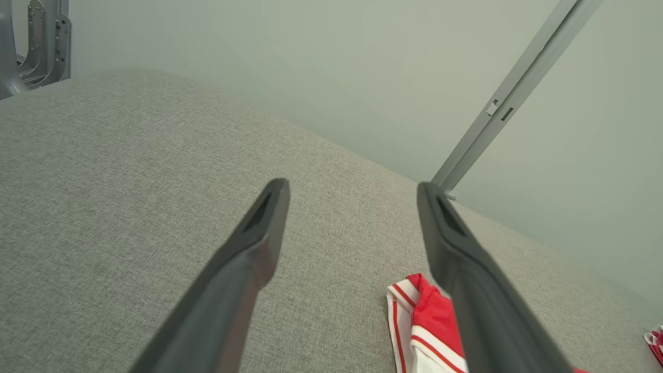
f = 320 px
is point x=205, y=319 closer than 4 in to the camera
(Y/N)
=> Y.
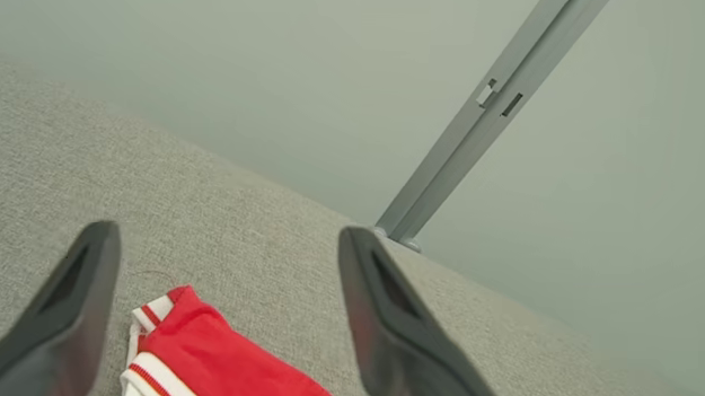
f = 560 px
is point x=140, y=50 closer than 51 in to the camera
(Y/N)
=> Y.
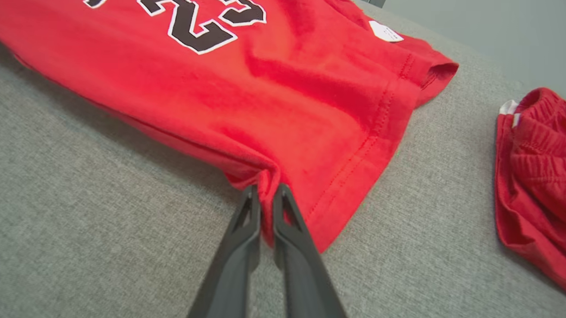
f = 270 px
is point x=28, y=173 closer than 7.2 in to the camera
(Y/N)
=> Y.
